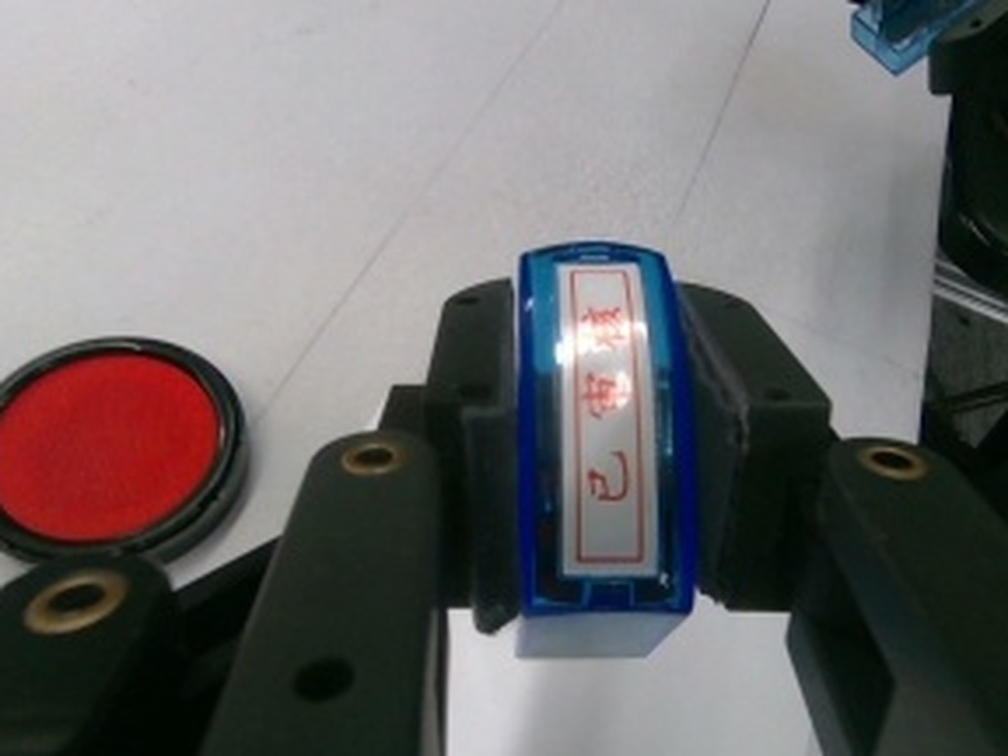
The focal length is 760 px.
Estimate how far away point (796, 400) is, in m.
0.08
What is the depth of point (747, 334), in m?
0.10
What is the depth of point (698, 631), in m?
0.21
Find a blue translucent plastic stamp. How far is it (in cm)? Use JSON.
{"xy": [607, 519], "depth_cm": 9.3}
